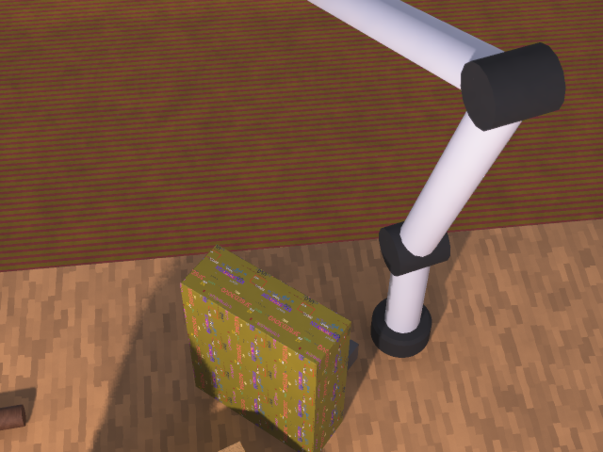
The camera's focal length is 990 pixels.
Input: Ranking the surface at (113, 89) and the box at pixel (267, 349) by distance from the camera, which comes out farther?
(A) the surface at (113, 89)
(B) the box at pixel (267, 349)
Output: A
Input: Ranking the surface at (171, 327) and the surface at (191, 319) by distance from the camera, which comes out farther?
(A) the surface at (191, 319)
(B) the surface at (171, 327)
Output: B
Input: Ranking the surface at (196, 167) and the surface at (545, 363) by distance from the camera, which comes out farther?
(A) the surface at (545, 363)
(B) the surface at (196, 167)
Output: B
Input: what is distance of the surface at (394, 274) to the camera
(A) 48.3 cm
(B) 105.6 cm
Output: B
